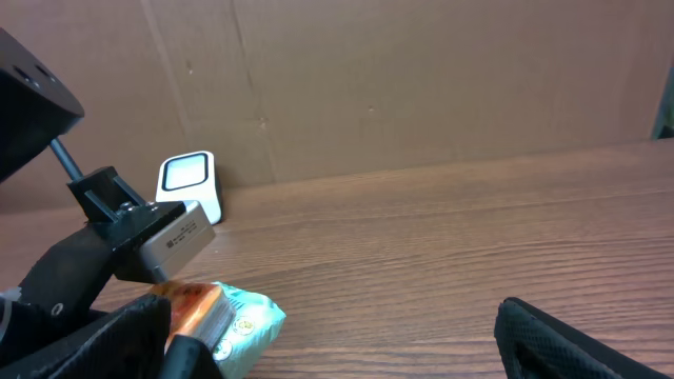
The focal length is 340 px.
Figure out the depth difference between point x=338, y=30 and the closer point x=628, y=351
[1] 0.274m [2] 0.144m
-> 1
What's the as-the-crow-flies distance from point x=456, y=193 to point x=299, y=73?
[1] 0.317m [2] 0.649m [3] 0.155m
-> 1
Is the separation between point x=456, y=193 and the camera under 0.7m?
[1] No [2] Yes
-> 2
